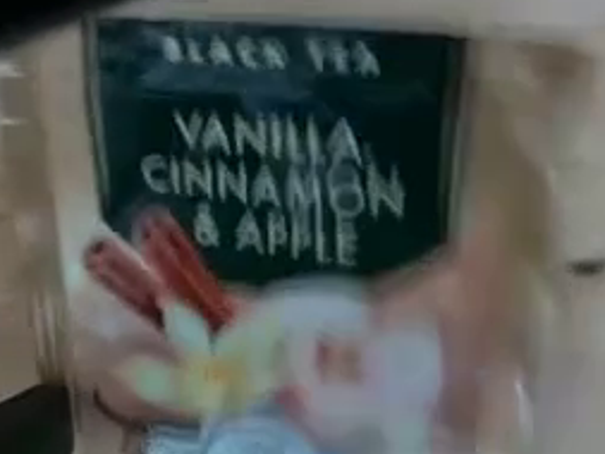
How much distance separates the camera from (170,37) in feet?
0.30

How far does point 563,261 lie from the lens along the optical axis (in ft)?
0.36

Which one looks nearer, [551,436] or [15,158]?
[15,158]

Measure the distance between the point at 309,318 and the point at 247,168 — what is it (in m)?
0.02

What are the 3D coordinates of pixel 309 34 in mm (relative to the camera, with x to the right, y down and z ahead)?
(1, -23, 94)

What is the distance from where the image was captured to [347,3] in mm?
95

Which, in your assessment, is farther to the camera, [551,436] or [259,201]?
[551,436]

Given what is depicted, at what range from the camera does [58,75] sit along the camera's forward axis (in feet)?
0.31

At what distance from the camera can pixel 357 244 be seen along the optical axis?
0.337 ft

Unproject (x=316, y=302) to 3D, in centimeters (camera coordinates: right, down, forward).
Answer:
(0.2, 1.0, 10.5)

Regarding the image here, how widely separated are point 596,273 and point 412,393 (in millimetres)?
32

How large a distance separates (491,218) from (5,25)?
6.6 centimetres

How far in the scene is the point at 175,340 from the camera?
0.10 m

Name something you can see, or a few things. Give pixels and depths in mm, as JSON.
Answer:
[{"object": "pale beige tea sachet", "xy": [273, 280], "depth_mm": 103}]

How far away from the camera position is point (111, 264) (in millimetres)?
101

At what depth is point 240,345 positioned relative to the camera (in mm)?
106
